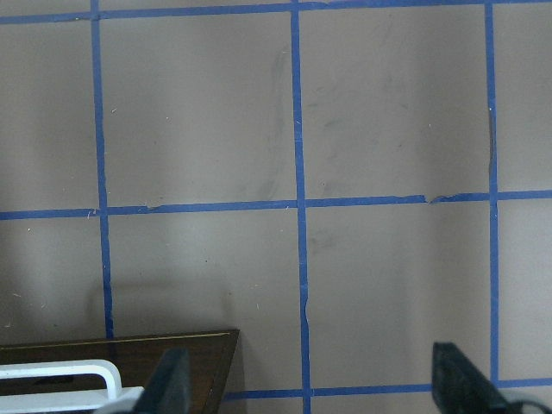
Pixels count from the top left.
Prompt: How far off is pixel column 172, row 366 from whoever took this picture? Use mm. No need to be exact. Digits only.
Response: 130

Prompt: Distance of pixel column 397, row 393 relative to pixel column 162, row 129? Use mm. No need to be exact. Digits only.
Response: 433

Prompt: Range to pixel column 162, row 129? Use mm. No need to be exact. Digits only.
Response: 480

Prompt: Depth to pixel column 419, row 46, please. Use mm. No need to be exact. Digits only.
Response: 477

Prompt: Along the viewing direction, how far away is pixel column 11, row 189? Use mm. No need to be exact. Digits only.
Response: 481

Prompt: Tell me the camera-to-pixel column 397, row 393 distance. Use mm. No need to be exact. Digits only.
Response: 495

